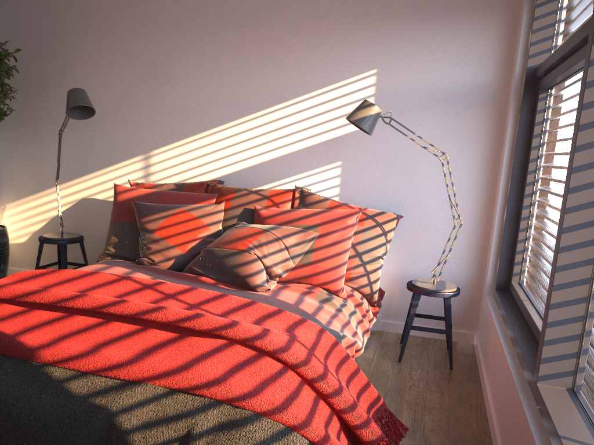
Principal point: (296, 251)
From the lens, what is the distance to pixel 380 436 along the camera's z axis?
6.08ft

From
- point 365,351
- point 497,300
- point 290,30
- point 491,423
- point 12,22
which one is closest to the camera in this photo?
point 491,423

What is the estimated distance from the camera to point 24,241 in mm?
4577

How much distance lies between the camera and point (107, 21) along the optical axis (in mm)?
4007

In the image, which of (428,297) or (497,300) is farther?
(428,297)

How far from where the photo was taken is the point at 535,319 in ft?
8.21

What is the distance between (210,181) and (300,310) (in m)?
1.63

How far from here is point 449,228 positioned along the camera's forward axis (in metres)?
3.60

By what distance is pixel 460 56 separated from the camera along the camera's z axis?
3393mm

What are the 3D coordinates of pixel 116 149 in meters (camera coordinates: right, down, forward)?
(-1.47, -0.83, 4.18)

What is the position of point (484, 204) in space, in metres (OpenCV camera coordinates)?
(1.28, -0.32, 3.51)

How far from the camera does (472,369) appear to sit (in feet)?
10.6

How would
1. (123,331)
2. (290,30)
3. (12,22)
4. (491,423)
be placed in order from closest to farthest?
(123,331)
(491,423)
(290,30)
(12,22)

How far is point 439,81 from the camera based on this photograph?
11.3 ft

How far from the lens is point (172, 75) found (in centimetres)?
394

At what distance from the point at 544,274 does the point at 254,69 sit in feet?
7.98

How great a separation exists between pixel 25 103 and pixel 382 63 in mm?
2981

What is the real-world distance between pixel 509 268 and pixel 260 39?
235 cm

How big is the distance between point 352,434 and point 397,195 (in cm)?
208

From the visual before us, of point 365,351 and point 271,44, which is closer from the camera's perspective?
point 365,351

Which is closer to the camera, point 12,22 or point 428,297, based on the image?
point 428,297

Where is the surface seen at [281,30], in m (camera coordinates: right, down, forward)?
(-0.11, -1.57, 3.67)

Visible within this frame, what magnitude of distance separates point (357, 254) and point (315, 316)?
0.82m
